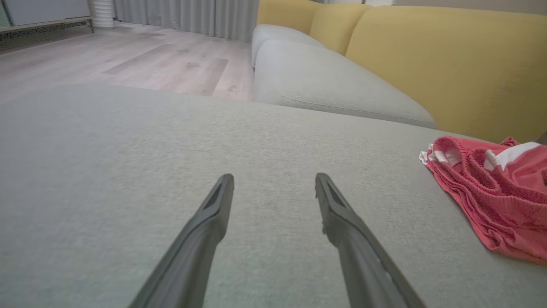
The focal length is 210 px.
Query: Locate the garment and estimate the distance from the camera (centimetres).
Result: [491, 188], 20.3 cm
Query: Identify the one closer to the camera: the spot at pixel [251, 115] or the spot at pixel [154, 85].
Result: spot at pixel [251, 115]
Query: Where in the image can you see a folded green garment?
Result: not visible
